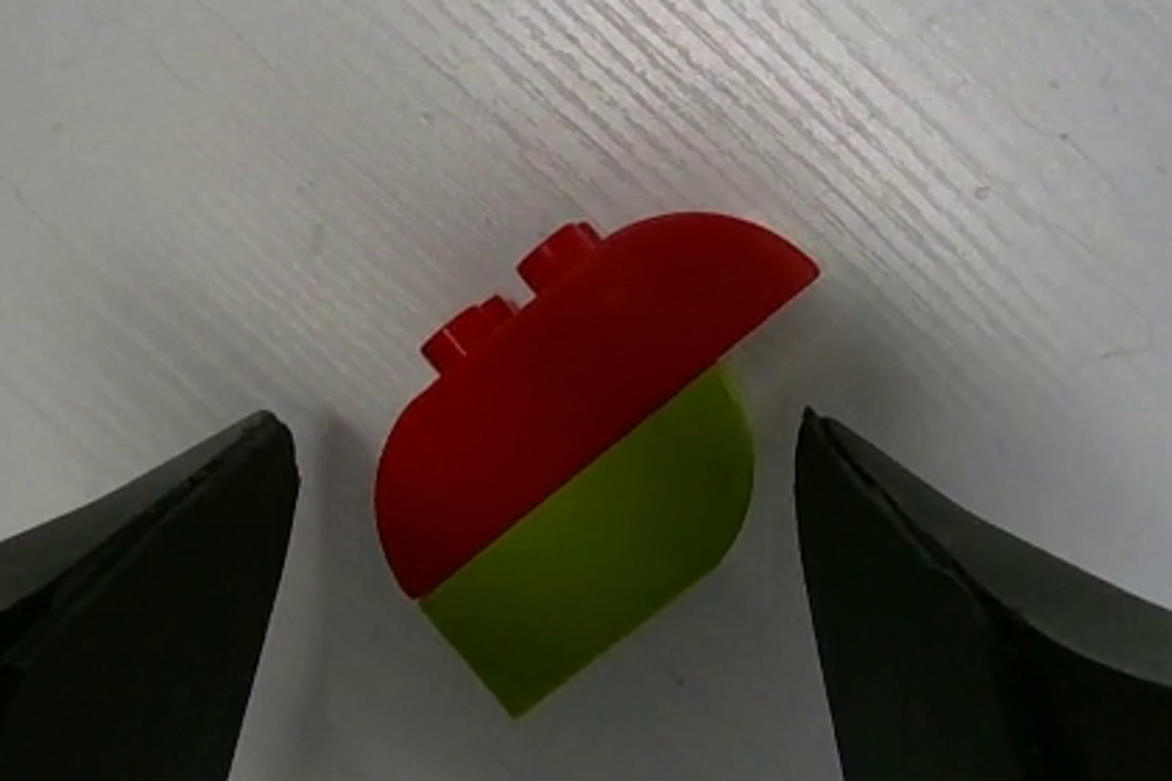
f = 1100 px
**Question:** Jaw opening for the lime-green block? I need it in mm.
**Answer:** 19 millimetres

